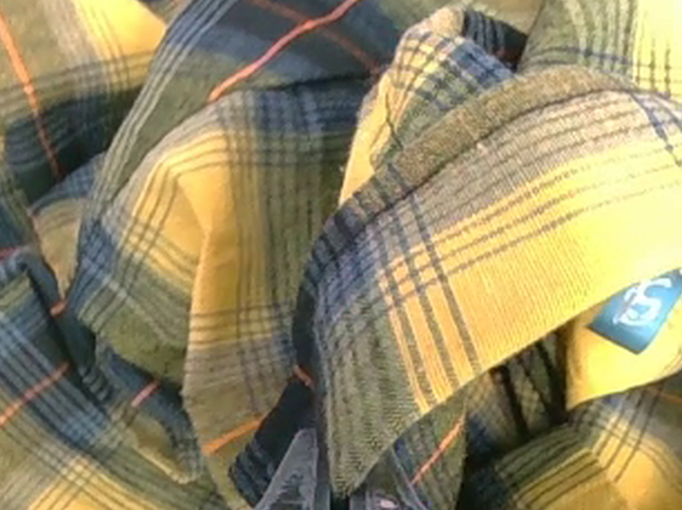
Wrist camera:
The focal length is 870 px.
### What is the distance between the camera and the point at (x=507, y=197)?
117 mm.

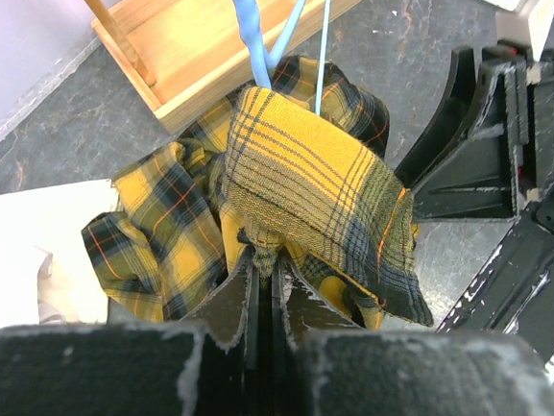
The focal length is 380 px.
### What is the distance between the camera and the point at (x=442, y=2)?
591 mm.

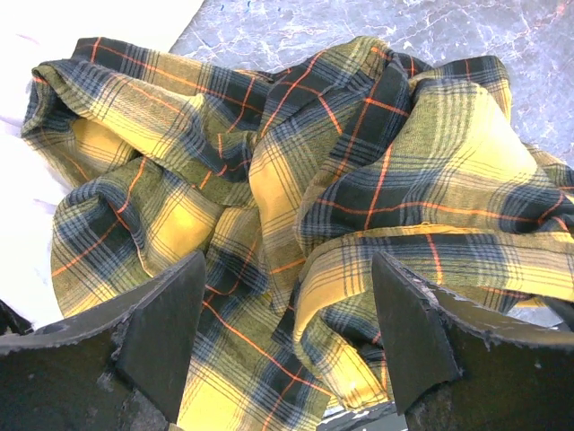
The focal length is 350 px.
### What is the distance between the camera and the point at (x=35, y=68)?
195 mm.

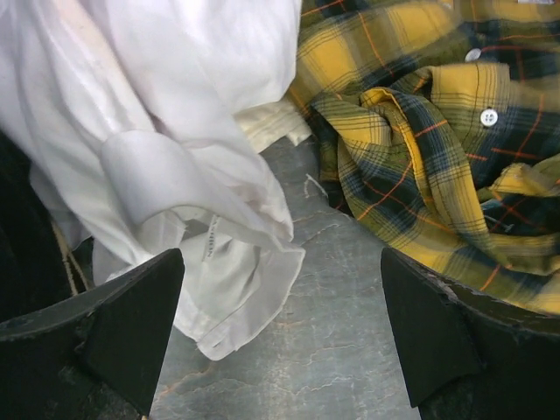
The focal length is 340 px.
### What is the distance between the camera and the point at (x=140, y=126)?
168 mm.

